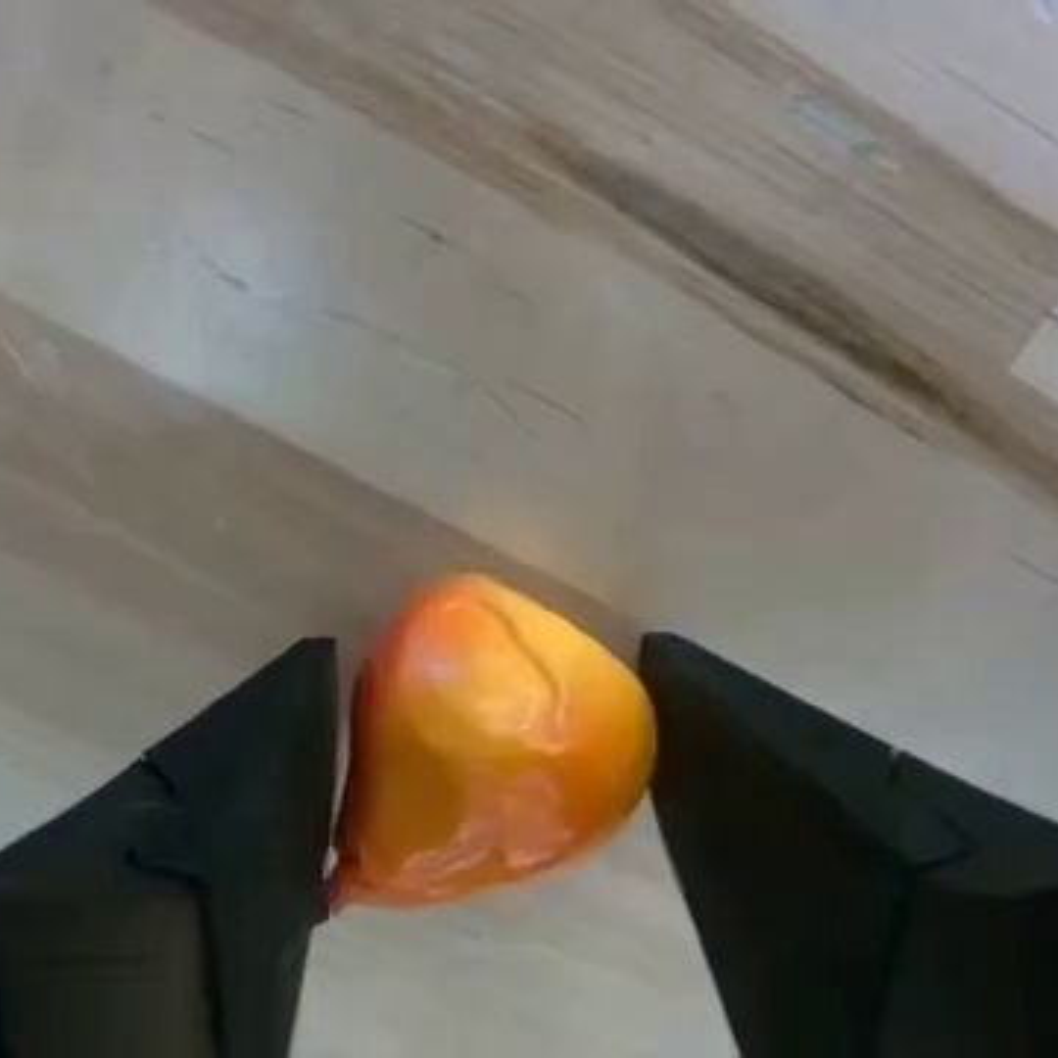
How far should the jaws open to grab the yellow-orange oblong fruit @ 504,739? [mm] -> 28mm
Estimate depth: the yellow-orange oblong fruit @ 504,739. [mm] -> 86mm
